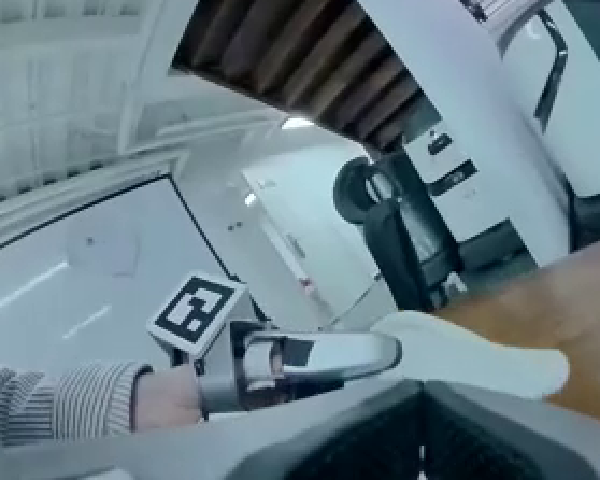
Which one is less deep in the scene, the surface at [515, 140] or the surface at [562, 302]? -> The surface at [562, 302]
i need the depth for the surface at [317, 52]
Use cm. Roughly is fine. Write numbers in words. -> Two hundred twenty-six centimetres
does the surface at [209, 100] sit further than 600 centimetres away from the lens
Reply YES or NO. -> NO
